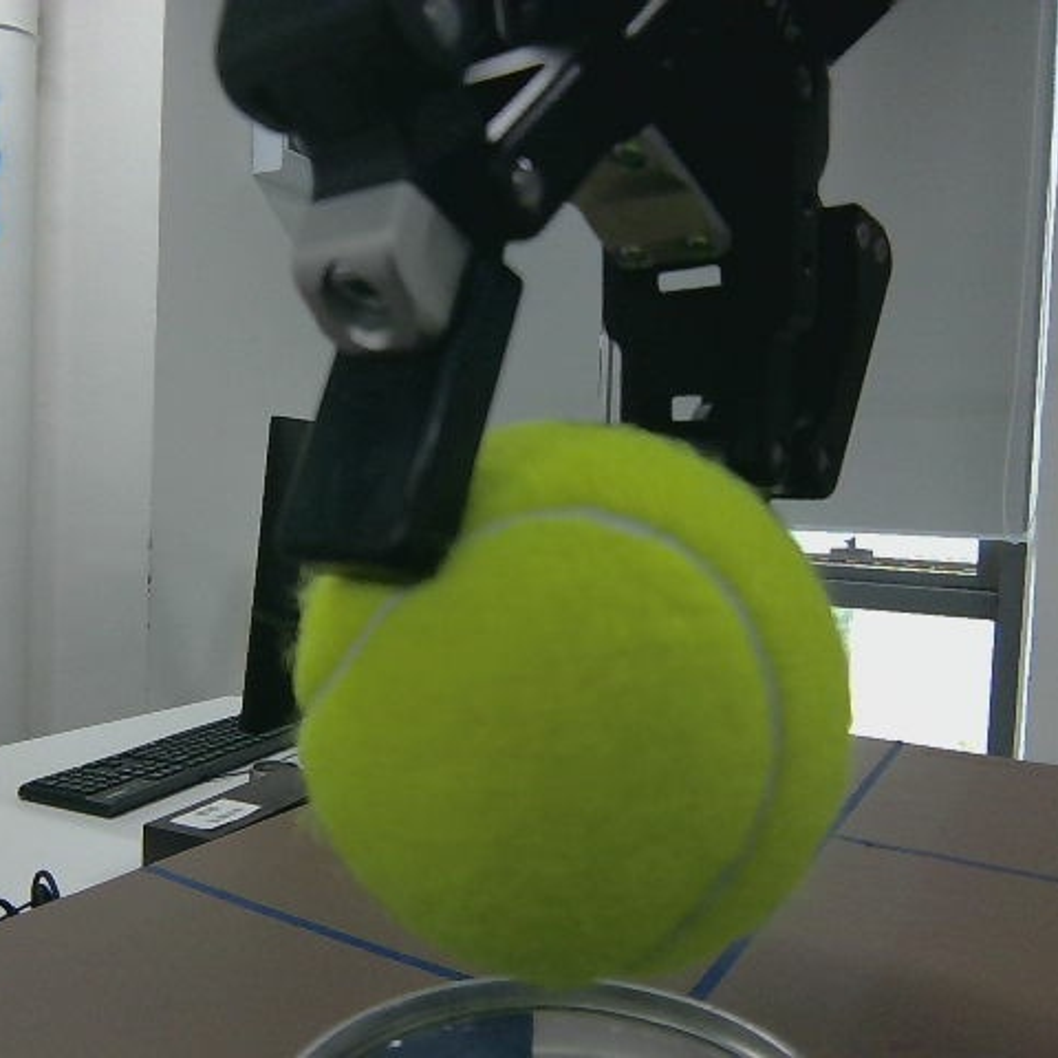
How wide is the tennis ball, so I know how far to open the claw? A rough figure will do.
The real width of the tennis ball is roughly 6 centimetres.
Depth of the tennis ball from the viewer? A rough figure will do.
The camera sees the tennis ball at a depth of 10 centimetres.
